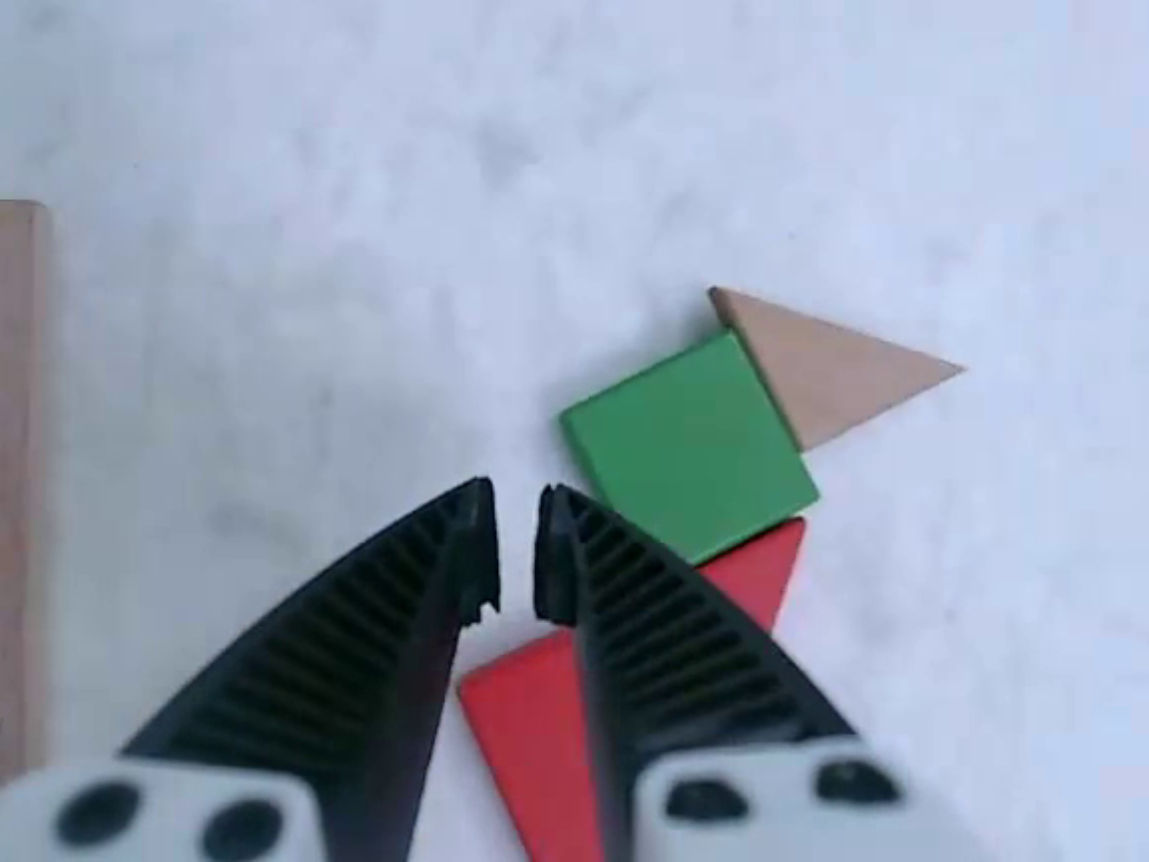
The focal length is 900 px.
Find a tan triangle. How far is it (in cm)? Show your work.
Pixel: (834, 370)
Opposite edges: (798, 446), (837, 324)
Apparent size = sqrt((837 - 798)**2 + (446 - 324)**2) = 128 px
True size ~ 2.4 cm
Depth = focal length * true size / apparent size = 900 * 2.4 / 128 = 16.9 cm
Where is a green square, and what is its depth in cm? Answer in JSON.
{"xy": [689, 449], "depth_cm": 15.9}
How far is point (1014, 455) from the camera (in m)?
0.168
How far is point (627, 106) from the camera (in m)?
0.172
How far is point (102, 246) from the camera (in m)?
0.164
